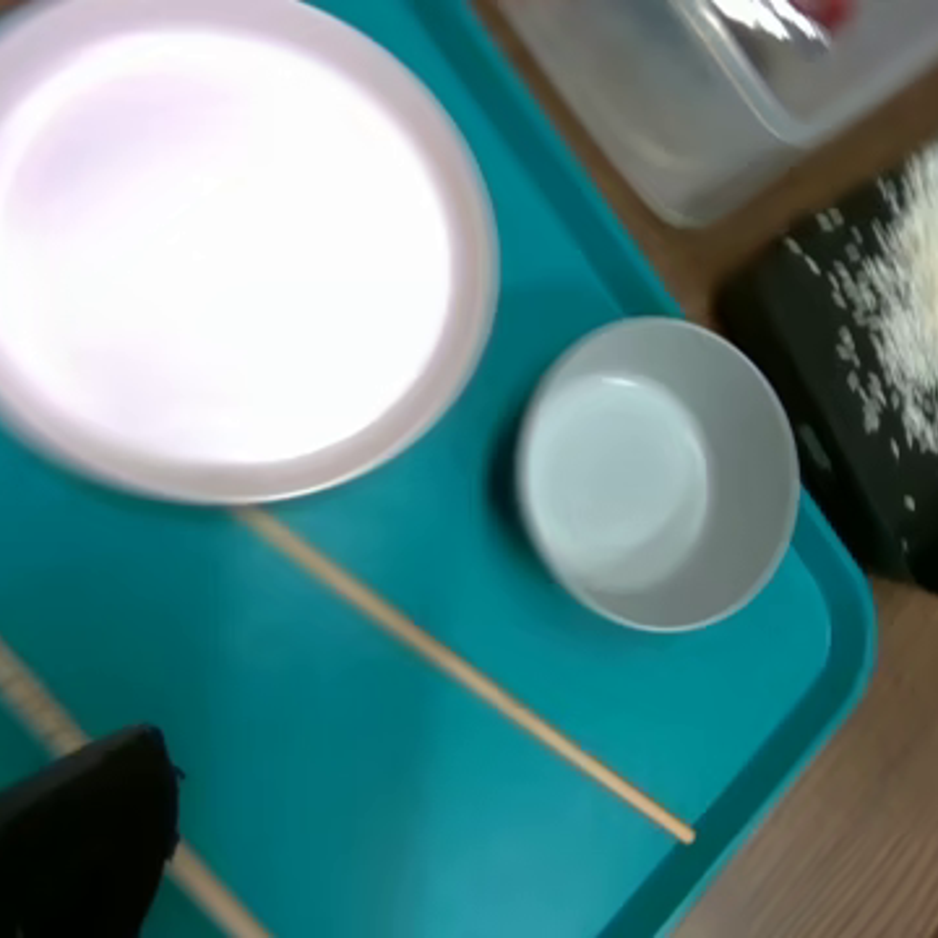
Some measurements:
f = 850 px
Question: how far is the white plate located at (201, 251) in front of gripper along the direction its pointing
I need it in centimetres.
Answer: 23.7

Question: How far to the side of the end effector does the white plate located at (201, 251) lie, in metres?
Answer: left 0.138

